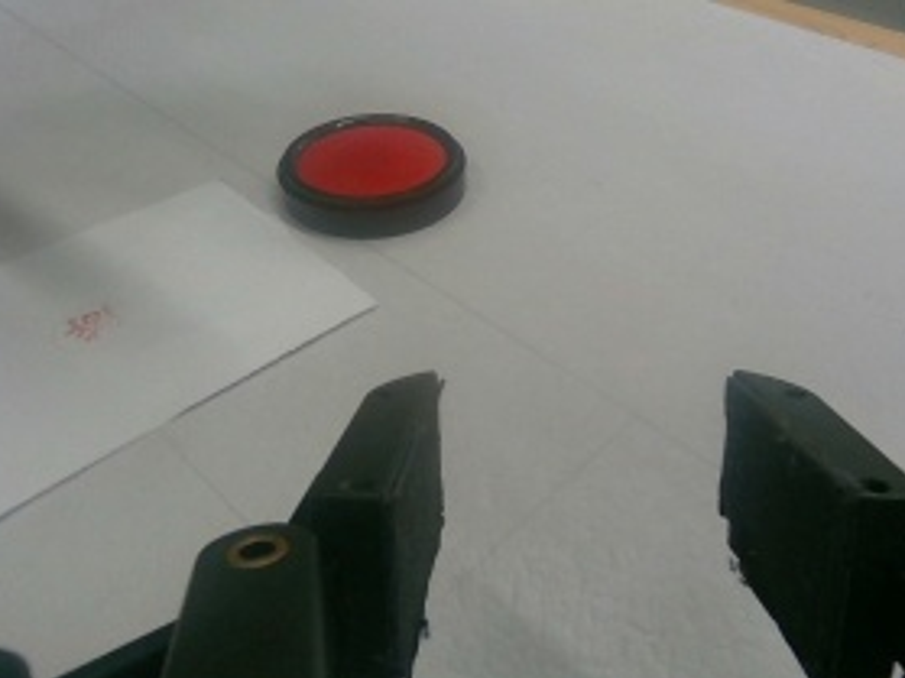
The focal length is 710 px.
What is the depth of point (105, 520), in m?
0.167
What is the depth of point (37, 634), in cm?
14.8
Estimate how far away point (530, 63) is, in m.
0.352
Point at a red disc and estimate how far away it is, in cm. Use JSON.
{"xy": [371, 160], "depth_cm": 26.1}
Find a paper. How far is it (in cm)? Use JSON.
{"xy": [24, 368], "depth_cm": 20.2}
